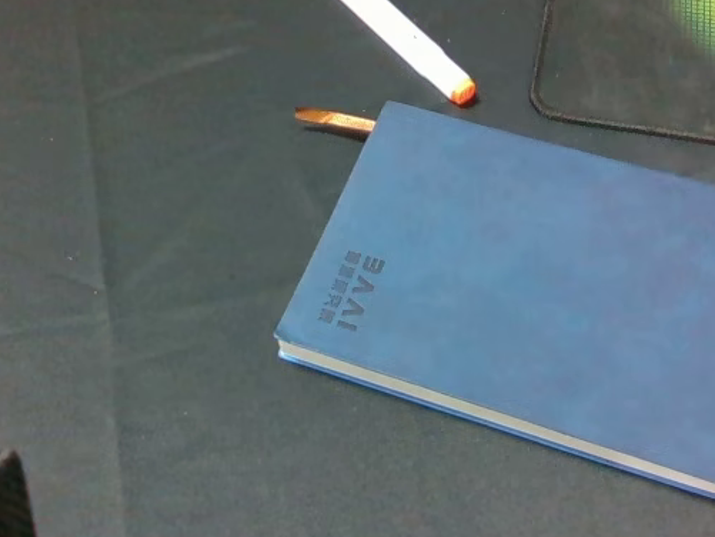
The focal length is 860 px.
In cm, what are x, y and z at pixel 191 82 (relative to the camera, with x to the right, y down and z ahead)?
(-9.1, -10.2, 48.0)

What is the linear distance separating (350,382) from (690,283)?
157mm

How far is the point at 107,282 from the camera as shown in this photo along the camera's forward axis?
1.345 ft

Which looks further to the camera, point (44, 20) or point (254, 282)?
point (44, 20)

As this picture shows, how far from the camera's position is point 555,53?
1.607 ft

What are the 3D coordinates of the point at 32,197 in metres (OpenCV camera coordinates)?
(-0.163, -0.035, 0.437)

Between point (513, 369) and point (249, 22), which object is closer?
point (513, 369)

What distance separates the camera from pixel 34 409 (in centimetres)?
37.6

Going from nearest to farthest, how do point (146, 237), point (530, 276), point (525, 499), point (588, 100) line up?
point (525, 499) → point (530, 276) → point (146, 237) → point (588, 100)

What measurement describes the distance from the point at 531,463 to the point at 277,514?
10.7 cm

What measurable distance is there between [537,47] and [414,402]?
0.755ft

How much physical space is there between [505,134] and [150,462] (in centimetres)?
23.2

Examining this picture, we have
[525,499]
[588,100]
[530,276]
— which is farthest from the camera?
[588,100]

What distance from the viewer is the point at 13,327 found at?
15.65 inches

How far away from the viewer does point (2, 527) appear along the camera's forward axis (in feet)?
0.323

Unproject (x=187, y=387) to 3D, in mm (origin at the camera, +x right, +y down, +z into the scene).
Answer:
(-75, 52, 380)

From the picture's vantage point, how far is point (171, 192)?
438mm

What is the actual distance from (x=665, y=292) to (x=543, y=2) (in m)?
0.211

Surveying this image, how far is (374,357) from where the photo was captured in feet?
1.199

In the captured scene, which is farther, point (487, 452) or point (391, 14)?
point (391, 14)

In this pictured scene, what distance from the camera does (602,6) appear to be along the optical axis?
0.510 metres

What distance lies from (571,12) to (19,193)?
1.054 ft

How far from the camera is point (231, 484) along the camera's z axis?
356 millimetres
